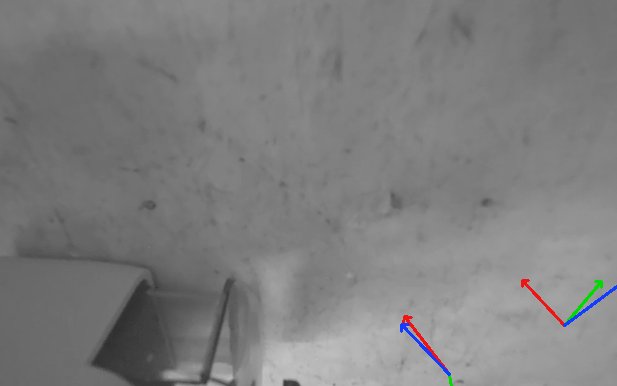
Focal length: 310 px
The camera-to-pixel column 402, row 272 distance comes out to 3.4 inches.
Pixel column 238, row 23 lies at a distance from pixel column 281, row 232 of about 1.8 inches.
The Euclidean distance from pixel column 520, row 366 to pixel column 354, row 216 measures 3.1 inches.
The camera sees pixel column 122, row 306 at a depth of 2.8 inches.
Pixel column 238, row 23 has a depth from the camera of 2.3 inches.
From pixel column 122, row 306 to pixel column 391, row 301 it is 2.9 inches.
